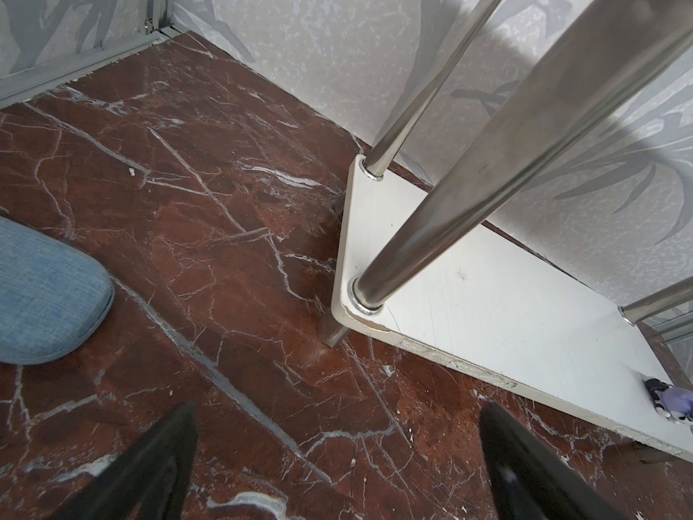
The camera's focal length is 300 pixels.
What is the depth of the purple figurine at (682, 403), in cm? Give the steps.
Real size ≈ 3.6 cm
Edges: (677, 422), (687, 389)
Size in the image = √((687 − 677)² + (422 − 389)²) = 34 px
Depth = focal length × real size / size in the image = 300 × 3.6 / 34 = 31.8 cm
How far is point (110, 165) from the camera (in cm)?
26.0
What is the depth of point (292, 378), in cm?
23.2
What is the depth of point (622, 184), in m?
0.54
